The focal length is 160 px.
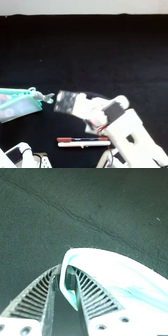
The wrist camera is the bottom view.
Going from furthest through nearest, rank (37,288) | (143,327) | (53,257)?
(53,257) > (37,288) > (143,327)

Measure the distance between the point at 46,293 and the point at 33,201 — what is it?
0.181 metres

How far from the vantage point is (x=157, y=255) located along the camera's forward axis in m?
0.227

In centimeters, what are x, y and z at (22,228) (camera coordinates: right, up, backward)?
(-8.8, 3.3, -22.7)

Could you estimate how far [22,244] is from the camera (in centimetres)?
21.8

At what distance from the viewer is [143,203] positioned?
252mm

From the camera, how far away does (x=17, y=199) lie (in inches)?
9.59

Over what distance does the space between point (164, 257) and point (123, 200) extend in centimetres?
10.8

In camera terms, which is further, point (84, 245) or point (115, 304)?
point (84, 245)

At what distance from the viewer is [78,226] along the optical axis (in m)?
0.234

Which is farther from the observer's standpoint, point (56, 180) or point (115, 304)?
point (56, 180)

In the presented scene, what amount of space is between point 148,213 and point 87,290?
0.631ft

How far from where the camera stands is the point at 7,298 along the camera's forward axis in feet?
0.635

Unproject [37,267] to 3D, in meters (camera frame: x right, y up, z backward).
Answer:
(-0.061, -0.020, -0.209)

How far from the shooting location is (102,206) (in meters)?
0.247

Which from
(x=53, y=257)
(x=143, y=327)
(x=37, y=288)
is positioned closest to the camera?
(x=143, y=327)

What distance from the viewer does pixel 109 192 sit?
0.256 m

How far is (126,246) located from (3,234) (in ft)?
0.573

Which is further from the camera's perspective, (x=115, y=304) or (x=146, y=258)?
(x=146, y=258)

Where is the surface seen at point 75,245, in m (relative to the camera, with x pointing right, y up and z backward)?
(-0.012, 0.009, -0.222)

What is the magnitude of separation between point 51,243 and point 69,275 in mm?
105

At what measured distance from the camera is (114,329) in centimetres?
7.1
